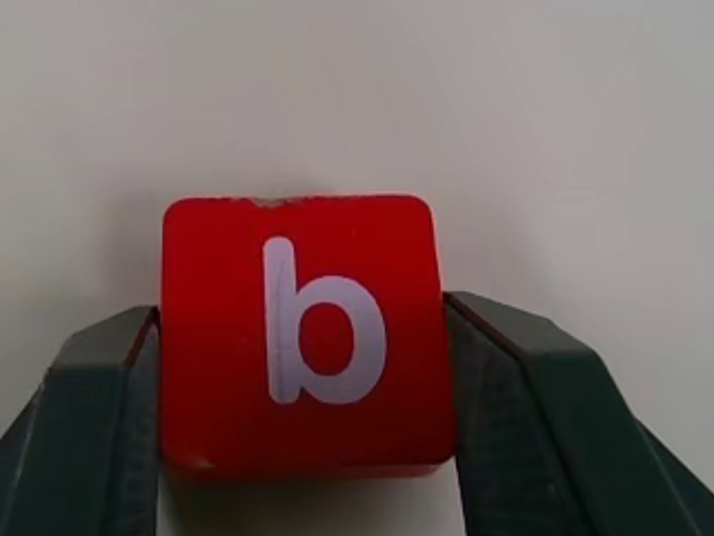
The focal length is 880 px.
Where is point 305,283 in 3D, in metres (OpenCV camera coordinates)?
(-0.006, 0.002, 0.097)

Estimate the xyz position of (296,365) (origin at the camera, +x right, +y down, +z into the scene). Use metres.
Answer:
(-0.007, 0.010, 0.094)

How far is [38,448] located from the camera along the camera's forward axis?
6.6cm

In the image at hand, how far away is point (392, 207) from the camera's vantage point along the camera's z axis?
0.332ft

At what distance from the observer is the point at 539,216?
0.403ft

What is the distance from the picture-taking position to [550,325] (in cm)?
8.8

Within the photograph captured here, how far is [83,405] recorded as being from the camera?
0.07 meters

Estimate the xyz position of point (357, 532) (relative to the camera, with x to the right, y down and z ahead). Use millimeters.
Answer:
(0, 32, 106)

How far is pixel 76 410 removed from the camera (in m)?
0.07

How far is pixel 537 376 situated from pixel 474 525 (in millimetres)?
21

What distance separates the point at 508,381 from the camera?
78mm

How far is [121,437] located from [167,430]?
2.3 centimetres

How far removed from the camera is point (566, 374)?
7.5cm

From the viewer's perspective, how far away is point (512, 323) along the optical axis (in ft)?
0.29
